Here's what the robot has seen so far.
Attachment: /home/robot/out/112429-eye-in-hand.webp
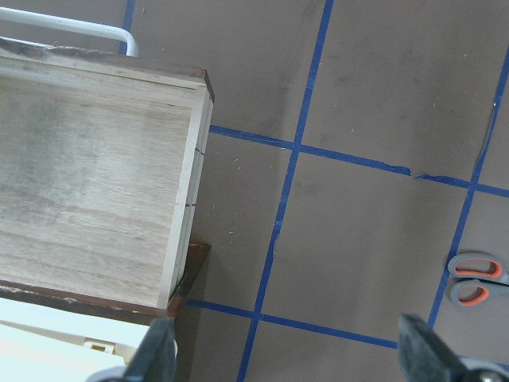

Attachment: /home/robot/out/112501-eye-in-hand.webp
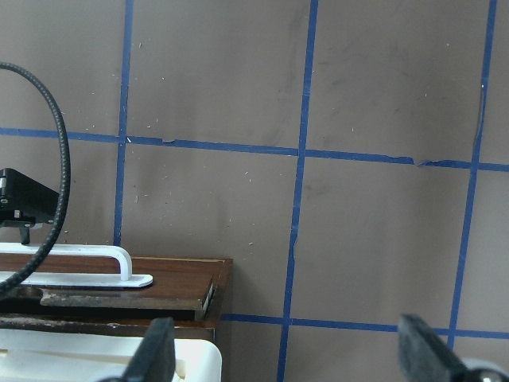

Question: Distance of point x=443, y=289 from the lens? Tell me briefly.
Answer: 516 millimeters, roughly.

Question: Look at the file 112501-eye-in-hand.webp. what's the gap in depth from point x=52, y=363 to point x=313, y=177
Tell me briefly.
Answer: Something like 215 millimeters.

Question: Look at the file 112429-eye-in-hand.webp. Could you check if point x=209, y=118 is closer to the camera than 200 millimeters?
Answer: no

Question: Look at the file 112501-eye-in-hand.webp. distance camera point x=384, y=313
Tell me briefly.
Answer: 519 millimeters, roughly.

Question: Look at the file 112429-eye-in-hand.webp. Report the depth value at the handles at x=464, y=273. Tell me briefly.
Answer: Somewhere near 493 millimeters.

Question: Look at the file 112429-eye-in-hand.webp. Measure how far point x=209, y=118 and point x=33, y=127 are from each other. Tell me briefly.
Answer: Best guess: 180 millimeters.

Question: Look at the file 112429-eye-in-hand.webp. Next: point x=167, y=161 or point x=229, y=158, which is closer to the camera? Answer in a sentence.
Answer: Point x=167, y=161 is nearer the lens.

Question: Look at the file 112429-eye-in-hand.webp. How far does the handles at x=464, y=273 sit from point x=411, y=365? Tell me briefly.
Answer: About 426 millimeters apart.

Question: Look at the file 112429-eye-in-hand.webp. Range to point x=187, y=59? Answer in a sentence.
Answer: The camera is 468 millimeters from point x=187, y=59.

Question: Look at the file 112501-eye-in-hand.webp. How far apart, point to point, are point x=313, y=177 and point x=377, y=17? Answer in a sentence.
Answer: They're about 225 millimeters apart.

